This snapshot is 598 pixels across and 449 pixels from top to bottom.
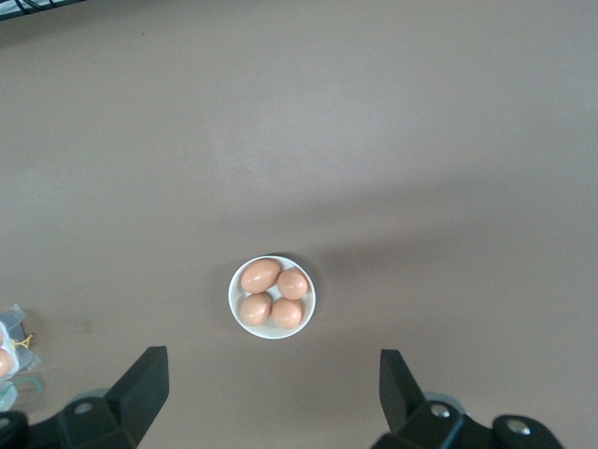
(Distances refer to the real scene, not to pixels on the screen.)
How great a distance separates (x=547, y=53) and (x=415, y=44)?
167mm

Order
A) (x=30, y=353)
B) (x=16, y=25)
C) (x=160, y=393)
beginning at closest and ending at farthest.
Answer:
1. (x=160, y=393)
2. (x=16, y=25)
3. (x=30, y=353)

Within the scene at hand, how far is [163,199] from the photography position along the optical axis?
529mm

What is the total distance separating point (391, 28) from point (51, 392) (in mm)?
767

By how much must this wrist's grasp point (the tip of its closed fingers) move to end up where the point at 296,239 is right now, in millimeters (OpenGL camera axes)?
(4, 40, -360)

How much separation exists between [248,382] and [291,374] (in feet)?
0.235

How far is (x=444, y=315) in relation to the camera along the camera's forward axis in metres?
0.526

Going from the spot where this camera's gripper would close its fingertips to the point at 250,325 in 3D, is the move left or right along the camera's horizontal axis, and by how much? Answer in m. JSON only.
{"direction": "left", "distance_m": 0.059}

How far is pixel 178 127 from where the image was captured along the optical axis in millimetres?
509

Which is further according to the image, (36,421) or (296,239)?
(36,421)

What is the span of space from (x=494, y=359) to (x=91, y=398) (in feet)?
1.862

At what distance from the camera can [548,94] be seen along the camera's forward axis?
1.528 feet

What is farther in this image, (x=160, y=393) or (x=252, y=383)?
(x=252, y=383)

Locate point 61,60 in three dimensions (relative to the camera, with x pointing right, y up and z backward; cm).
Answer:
(-33.9, 23.4, -50.6)

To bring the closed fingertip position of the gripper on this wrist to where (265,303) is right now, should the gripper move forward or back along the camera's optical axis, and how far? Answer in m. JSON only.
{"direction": "forward", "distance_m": 0.338}

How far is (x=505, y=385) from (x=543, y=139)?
0.360 m

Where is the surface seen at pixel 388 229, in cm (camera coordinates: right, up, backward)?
(12.3, -0.5, -51.1)

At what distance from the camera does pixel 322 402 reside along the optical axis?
1.853ft

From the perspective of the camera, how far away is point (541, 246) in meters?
0.499

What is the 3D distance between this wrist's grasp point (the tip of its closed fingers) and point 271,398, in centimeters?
46.0

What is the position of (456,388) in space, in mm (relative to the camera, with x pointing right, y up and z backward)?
(235, -247, -544)

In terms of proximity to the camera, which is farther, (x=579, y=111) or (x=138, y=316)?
(x=138, y=316)

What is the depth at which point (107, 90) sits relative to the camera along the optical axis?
0.508 meters

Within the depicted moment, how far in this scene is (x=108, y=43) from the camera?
0.497 metres

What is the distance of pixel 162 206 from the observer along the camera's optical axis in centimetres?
53.0

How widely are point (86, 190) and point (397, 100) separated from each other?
0.466 meters

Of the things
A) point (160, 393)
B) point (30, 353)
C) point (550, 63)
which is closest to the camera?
point (160, 393)
